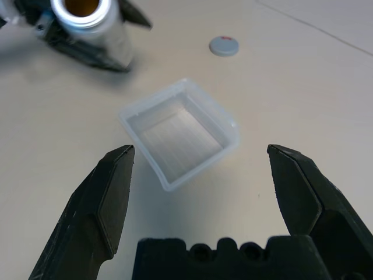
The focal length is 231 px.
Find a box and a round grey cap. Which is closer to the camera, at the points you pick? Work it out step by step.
Box: at (181, 131), depth ~ 29.4 cm
Round grey cap: at (224, 45), depth ~ 39.3 cm
Comparison: 29.4 < 39.3
Answer: box
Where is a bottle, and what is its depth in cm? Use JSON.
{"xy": [92, 20], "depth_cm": 20.3}
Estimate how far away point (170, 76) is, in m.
0.356
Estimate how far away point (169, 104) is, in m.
0.311
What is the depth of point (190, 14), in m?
0.475
